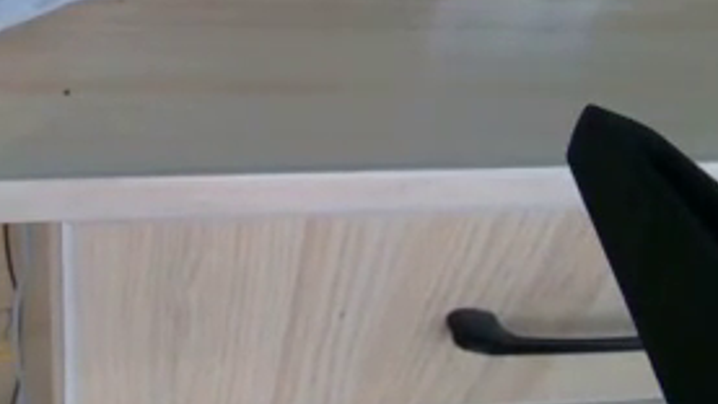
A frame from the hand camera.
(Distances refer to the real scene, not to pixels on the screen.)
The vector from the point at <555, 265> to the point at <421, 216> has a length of 7.1 cm.
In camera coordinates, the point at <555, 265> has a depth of 36.9 cm.
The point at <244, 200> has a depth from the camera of 29.5 cm.
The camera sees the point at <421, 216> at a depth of 32.9 cm.
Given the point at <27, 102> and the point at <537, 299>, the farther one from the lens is the point at <537, 299>.
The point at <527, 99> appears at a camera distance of 36.4 cm.
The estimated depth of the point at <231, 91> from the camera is 33.0 cm.
